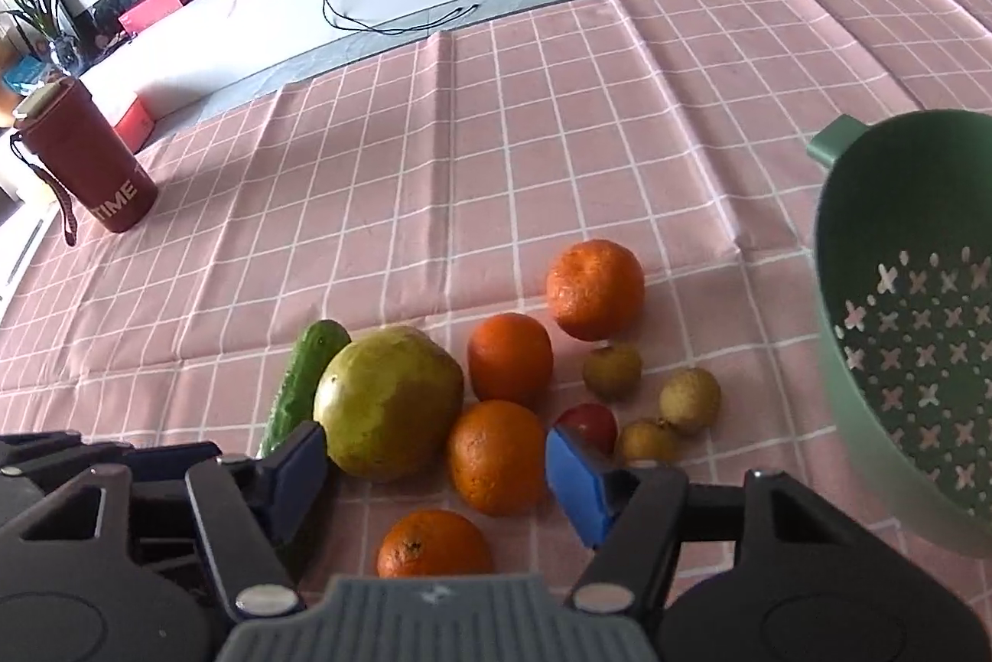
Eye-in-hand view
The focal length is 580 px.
> To set a cup down as far from the green colander as possible, which side of the image should it go on, left or right?
Left.
> Suppose the lens faces north horizontally: is the green colander more to the west or east of the image centre?
East.
> Measuring sideways from the cucumber, which edge of the frame, left or right, could a ruler reach only in the longest distance?
Right.
> Does the cucumber lie within pixel columns 0 to width / 2?
Yes.
